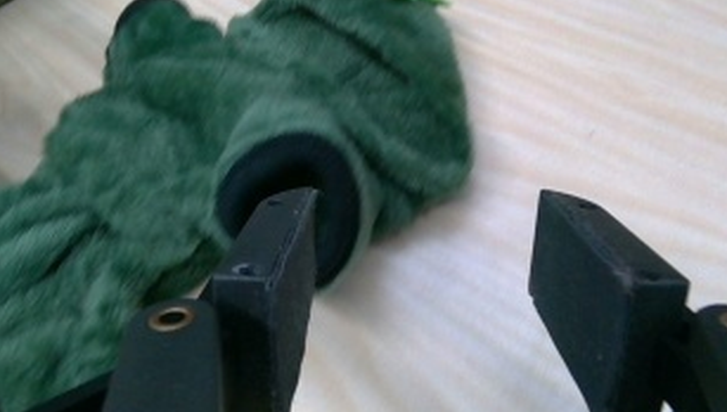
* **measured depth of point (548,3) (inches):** 10.2
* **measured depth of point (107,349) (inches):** 6.4
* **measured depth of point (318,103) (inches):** 7.1
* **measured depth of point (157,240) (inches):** 7.0
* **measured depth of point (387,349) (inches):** 7.1
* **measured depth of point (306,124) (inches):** 5.8
